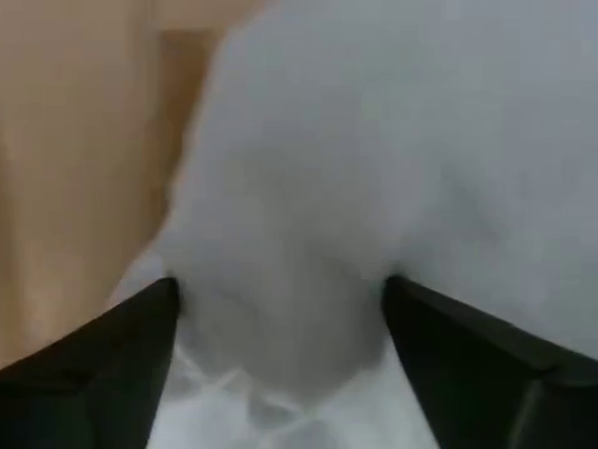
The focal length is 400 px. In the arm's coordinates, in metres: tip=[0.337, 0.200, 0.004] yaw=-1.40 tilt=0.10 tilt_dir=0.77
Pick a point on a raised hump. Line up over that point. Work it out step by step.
Raised hump: at (279, 287)
Where the gripper would land: (281, 294)
Gap right in the image ≈ -0.001 m
Gap up in the image ≈ 0.002 m
Image right, in the arm's axes = (cos(yaw), sin(yaw)) = (cos(-1.40), sin(-1.40)) = (0.170, -0.985)
Image up, in the arm's axes = (-sin(yaw), cos(yaw)) = (0.985, 0.170)
Move = gap right * image right + gap up * image up = -0.001 * (0.170, -0.985) + 0.002 * (0.985, 0.170) = (0.002, 0.001) m
Target = tip + move = (0.337, 0.200) + (0.002, 0.001) = (0.339, 0.201) m
Distance to move = sqrt(0.002^2 + 0.001^2) = 0.002 m
Already lined up (within 0.02 m)? 0.002 < 0.02, so yes
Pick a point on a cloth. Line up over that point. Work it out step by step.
Cloth: at (341, 150)
Where the gripper would land: (281, 294)
Gap right in the image ≈ 0.015 m
Gap up in the image ≈ 0.038 m
Image right, in the arm's axes = (cos(yaw), sin(yaw)) = (cos(-1.40), sin(-1.40)) = (0.170, -0.985)
Image up, in the arm's axes = (-sin(yaw), cos(yaw)) = (0.985, 0.170)
Move = gap right * image right + gap up * image up = 0.015 * (0.170, -0.985) + 0.038 * (0.985, 0.170) = (0.040, -0.008) m
Target = tip + move = (0.337, 0.200) + (0.040, -0.008) = (0.377, 0.192) m
Distance to move = sqrt(0.040^2 + (-0.008)^2) = 0.041 m
Already lined up (within 0.02 m)? 0.041 >= 0.02, so no
